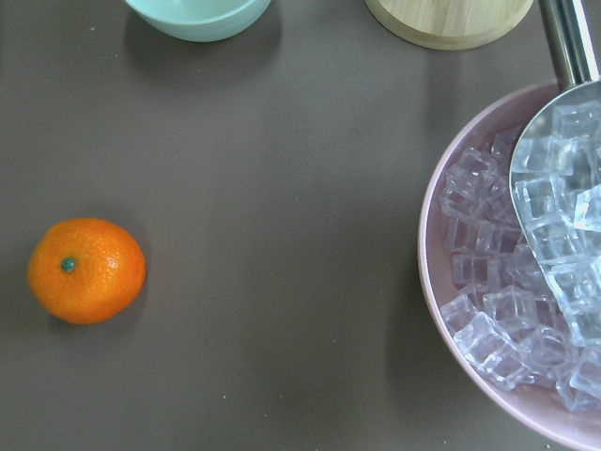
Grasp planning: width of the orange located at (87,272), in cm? 7.2 centimetres.
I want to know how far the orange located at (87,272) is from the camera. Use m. 0.281 metres.
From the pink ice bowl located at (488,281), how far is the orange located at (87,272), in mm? 261 millimetres.
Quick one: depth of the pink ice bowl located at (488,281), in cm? 28.3 centimetres.
